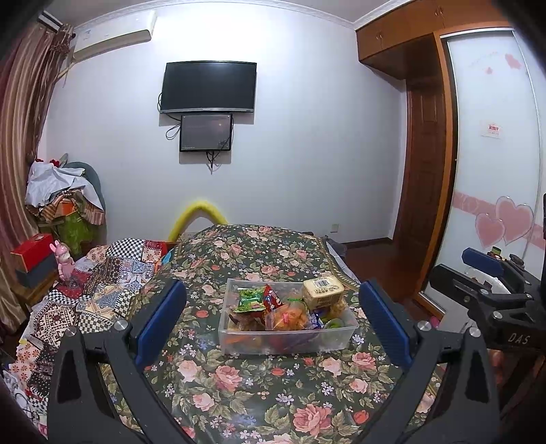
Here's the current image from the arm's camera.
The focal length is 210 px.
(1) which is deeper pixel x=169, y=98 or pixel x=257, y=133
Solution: pixel x=257, y=133
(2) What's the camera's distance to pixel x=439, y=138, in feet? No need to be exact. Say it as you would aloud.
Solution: five feet
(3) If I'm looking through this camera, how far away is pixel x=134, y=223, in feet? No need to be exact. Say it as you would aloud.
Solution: five feet
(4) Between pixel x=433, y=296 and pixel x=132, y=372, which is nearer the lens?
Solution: pixel x=132, y=372
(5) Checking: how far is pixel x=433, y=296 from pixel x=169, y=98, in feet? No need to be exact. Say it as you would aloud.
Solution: eight feet
